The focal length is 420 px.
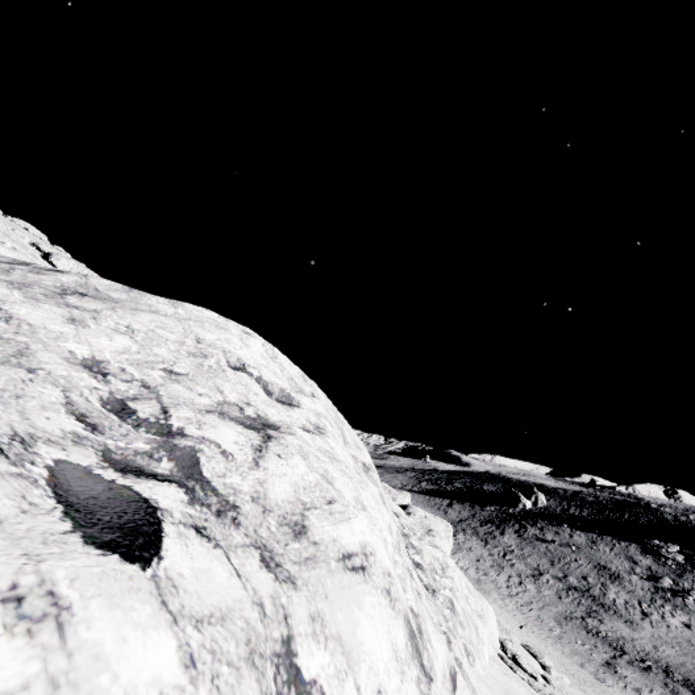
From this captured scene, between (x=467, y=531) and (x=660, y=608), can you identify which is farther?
(x=467, y=531)

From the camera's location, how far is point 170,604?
2.44m

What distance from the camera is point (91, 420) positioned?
367 cm

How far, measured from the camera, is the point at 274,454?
4.74 meters

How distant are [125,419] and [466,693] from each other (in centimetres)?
558

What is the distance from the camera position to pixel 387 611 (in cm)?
423

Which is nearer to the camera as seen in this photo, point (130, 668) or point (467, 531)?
point (130, 668)

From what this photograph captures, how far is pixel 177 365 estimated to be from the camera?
17.4ft

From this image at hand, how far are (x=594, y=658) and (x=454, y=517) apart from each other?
3072 cm

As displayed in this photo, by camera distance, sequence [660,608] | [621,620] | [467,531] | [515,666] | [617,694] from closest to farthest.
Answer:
[515,666] < [617,694] < [621,620] < [660,608] < [467,531]

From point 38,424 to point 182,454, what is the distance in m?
1.16

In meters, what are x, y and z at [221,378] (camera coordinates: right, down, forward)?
(-1.62, 0.40, 5.62)

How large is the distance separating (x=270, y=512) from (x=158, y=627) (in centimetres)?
180

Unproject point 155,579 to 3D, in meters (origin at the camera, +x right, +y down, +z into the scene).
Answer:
(-1.04, 1.28, 2.46)

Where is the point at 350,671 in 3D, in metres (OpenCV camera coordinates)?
(0.04, 2.46, 3.33)

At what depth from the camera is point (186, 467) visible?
390 centimetres

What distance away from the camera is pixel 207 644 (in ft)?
8.10

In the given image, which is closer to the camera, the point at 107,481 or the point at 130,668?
the point at 130,668

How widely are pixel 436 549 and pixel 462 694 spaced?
475 cm

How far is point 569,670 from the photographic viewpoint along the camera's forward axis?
2176cm

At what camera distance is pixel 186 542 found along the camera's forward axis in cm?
300

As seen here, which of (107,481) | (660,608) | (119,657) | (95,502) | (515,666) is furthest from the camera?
(660,608)

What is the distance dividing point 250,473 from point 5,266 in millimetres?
4354
